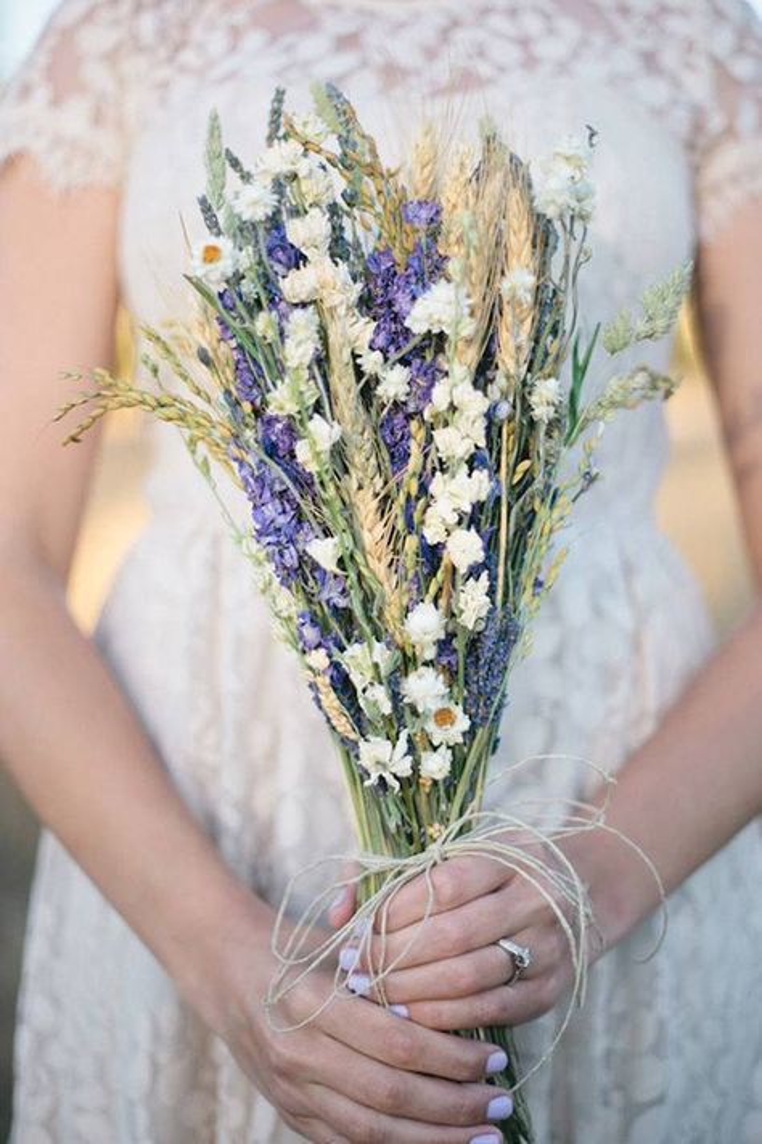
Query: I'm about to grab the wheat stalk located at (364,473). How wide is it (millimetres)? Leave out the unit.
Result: 12
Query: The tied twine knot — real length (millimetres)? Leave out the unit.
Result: 147
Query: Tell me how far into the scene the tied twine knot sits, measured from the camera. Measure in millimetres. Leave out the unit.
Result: 932
